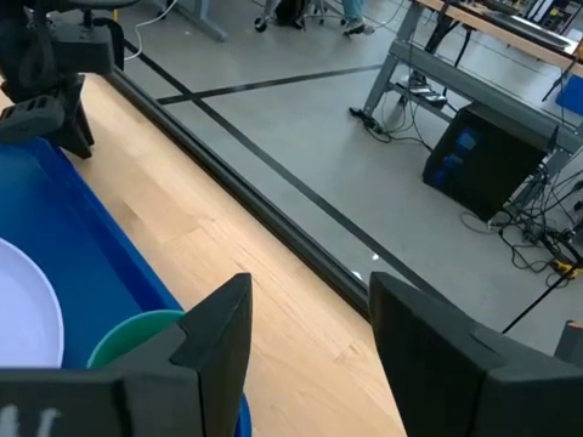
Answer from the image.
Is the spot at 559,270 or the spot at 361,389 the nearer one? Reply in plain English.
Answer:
That's the spot at 361,389.
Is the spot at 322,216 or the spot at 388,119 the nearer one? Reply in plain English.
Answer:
That's the spot at 322,216.
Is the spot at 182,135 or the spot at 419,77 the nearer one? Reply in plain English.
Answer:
That's the spot at 182,135.
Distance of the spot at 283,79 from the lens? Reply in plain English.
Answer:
It's 2.89m away.
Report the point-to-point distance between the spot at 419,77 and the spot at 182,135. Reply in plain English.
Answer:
My estimate is 2.62m.
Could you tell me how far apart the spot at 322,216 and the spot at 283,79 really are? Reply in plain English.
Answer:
Somewhere around 1.44m.
